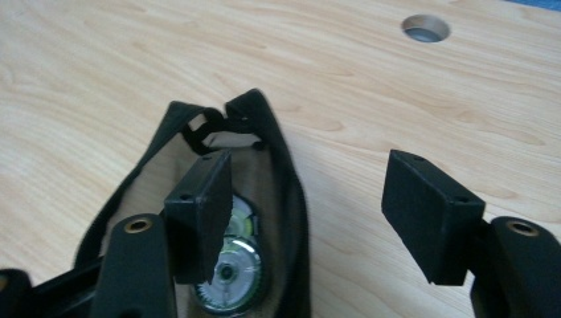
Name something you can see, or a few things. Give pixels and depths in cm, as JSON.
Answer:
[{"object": "open black pouch", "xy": [293, 224], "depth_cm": 19.8}]

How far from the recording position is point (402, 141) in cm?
23.5

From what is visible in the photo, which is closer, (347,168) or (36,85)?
(347,168)

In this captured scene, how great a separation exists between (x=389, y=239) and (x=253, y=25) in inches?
10.60

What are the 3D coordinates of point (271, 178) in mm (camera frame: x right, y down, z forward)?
(-6, 15, 224)

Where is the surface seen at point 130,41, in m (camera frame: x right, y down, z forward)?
(-0.172, -0.134, 0.329)

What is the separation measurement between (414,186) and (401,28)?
287 mm

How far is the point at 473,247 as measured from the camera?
7.1 cm

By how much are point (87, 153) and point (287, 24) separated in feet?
0.798

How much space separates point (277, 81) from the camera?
280mm

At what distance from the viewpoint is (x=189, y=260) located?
0.074 m

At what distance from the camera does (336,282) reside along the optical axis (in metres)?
0.182

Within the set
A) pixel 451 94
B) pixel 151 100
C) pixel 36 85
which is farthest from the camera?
pixel 36 85

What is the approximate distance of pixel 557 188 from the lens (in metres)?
0.205

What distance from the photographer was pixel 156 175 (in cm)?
23.0

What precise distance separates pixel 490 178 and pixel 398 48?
15.5 cm

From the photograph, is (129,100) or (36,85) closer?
(129,100)

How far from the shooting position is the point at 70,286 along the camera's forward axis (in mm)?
64
